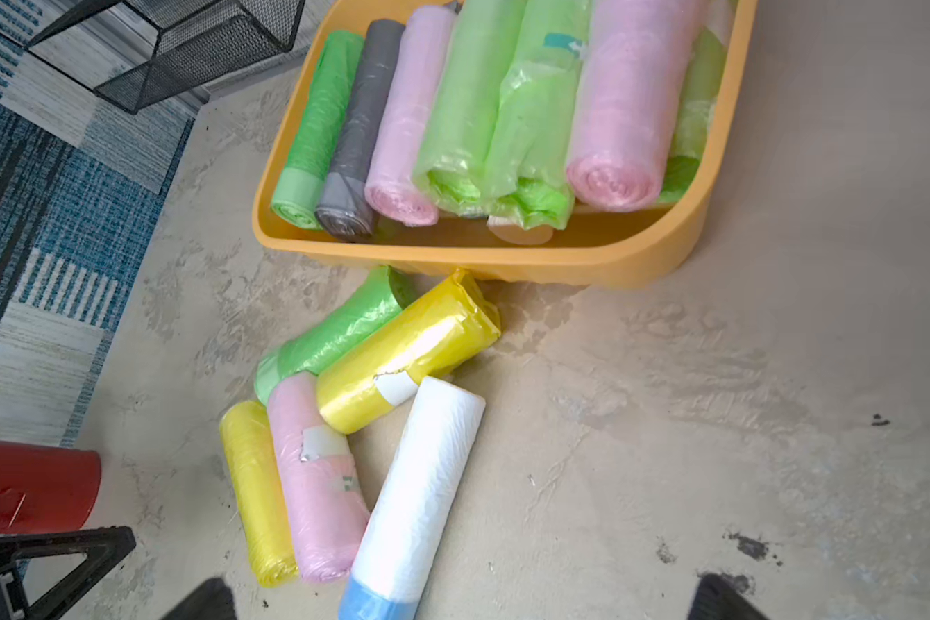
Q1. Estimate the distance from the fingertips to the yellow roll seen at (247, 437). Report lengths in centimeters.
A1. Roughly 32.0 cm

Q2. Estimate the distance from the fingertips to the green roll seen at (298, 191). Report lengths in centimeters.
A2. Roughly 32.5 cm

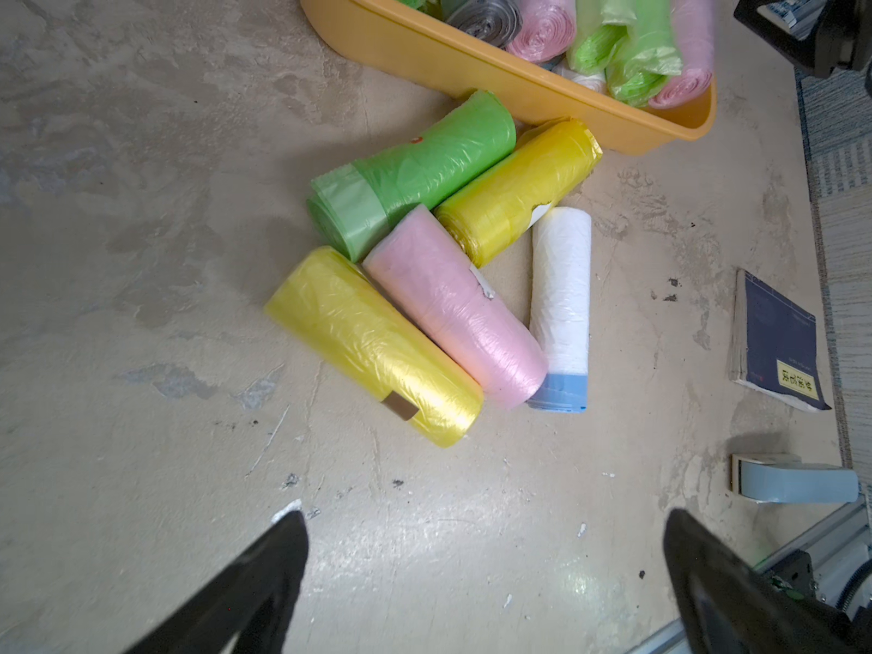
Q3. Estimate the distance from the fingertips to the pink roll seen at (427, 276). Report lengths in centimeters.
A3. Roughly 14.2 cm

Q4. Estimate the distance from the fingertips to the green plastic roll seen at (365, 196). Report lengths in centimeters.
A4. Roughly 17.4 cm

